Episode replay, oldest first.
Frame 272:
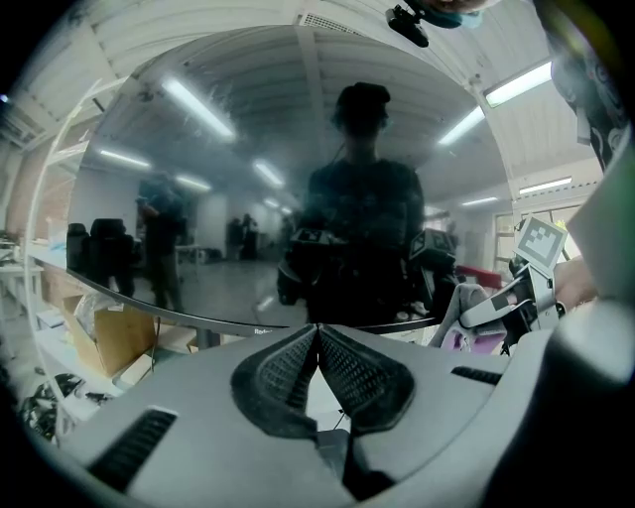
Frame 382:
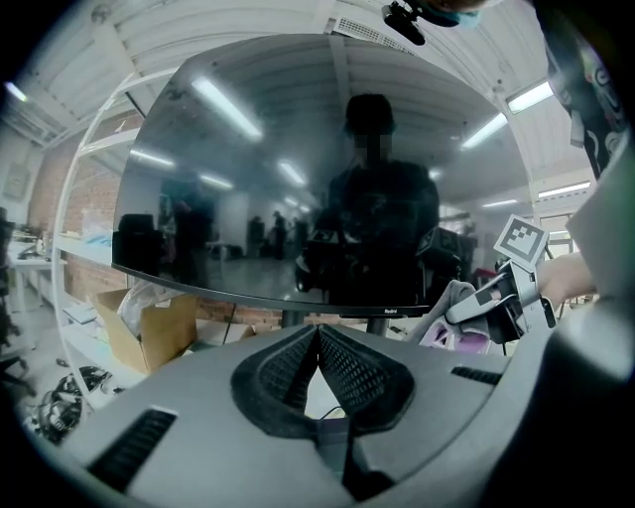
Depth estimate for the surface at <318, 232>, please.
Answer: 21.3 centimetres
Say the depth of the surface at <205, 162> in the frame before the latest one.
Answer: 14.4 centimetres
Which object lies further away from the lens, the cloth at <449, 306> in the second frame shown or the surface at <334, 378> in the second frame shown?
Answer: the cloth at <449, 306> in the second frame shown
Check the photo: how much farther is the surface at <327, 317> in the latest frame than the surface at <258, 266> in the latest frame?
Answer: 99.4 centimetres
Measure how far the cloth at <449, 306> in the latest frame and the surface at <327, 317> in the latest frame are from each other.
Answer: 112.7 centimetres
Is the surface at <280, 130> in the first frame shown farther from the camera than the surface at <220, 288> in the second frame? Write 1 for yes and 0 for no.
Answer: 0
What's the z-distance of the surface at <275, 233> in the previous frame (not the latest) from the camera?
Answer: 15.8 centimetres
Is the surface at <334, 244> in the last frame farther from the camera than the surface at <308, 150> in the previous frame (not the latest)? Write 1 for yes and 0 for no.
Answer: 1
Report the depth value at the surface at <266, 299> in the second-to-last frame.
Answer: 16.2 centimetres
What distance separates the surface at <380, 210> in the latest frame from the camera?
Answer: 21.5 centimetres
